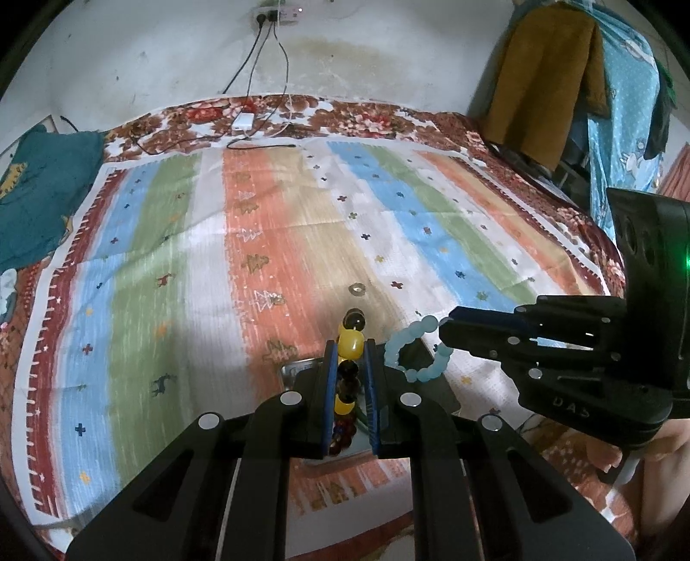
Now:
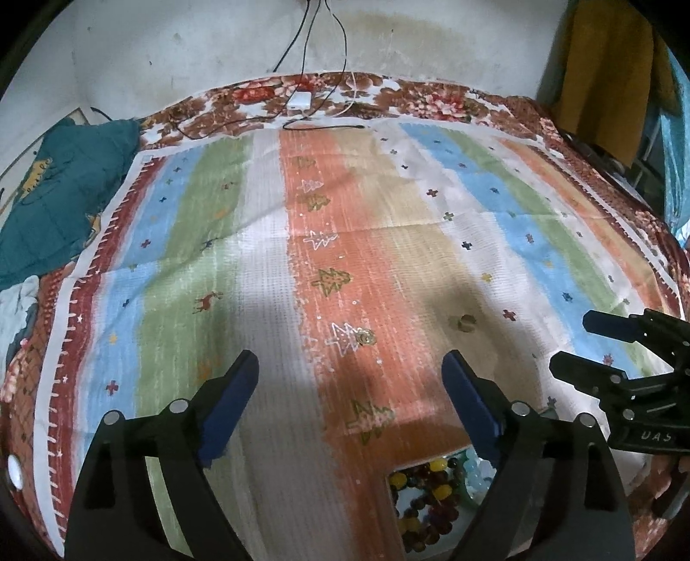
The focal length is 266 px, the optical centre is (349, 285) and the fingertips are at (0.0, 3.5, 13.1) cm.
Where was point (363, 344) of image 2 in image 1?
[276, 304]
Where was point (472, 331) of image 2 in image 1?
[363, 296]
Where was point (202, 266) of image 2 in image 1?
[160, 254]
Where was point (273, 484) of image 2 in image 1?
[209, 402]
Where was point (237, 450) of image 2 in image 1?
[184, 380]
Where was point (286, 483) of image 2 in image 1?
[219, 401]
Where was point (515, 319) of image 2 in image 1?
[402, 288]
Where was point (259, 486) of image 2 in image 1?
[199, 405]
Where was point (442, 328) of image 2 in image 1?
[337, 293]
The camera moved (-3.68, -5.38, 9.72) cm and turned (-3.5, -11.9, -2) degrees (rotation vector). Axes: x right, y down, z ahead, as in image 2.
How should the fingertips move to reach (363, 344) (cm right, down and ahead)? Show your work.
Match in image 1: (276, 304)
Lens distortion: small
Corrected for the turn = (276, 304) rotated by (3.5, 11.9, 2) degrees = (333, 286)
Disparity in y = 286 - 344 = -58 px
Pixels from centre = 286 - 285 = 1 px
Depth = (focal length · move down - pixels from centre · move ahead) / disparity = (266 · (-5.38) - 1 · 9.72) / (-58) = (-1431.08 - 9.72) / (-58) = -1440.8 / (-58) = 24.8 cm
Right of the camera = (x - centre x) · depth / focal length = (363 - 349) · 24.8 / 266 = 1.3 cm
Down from the camera = (y - centre y) · depth / focal length = (344 - 285) · 24.8 / 266 = 5.5 cm
Offset = (right, down, depth) - fingertips = (1.3, 5.5, 24.8) - (0.0, 3.5, 13.1) = (1.3, 2.0, 11.7) cm
If I closed now, would that point be between the fingertips? no
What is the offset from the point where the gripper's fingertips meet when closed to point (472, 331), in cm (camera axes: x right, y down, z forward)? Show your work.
Match in image 1: (363, 296)
Lens distortion: too large to triangulate
Estimated depth ≈ 25.7 cm
Right of the camera ≈ 13.0 cm
Down from the camera ≈ 4.9 cm
Offset = (right, down, depth) - fingertips = (13.0, 4.9, 25.7) - (0.0, 3.5, 13.1) = (13.0, 1.4, 12.6) cm
If I closed now, would that point be between the fingertips? no
